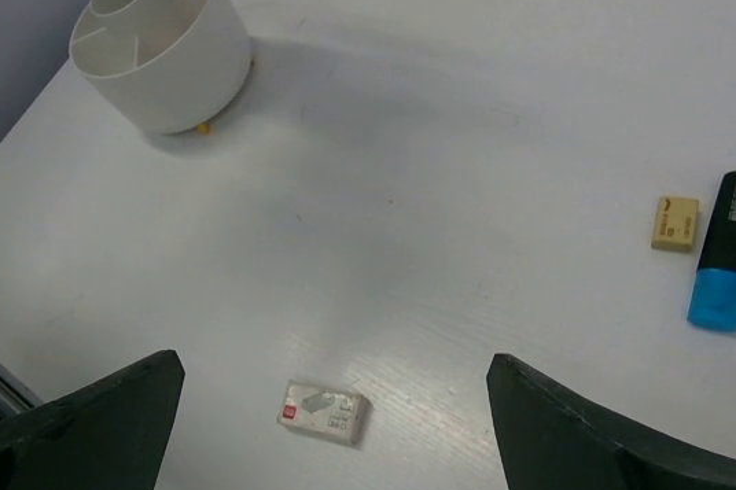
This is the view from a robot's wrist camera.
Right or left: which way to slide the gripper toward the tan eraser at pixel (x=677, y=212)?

right

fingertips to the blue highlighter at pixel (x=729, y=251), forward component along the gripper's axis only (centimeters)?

14.0

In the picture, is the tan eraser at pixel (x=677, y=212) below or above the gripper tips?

above

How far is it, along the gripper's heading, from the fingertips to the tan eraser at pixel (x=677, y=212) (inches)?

6.9

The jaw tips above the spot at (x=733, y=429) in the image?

yes

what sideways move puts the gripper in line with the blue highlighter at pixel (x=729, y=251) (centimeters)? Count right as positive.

22.5

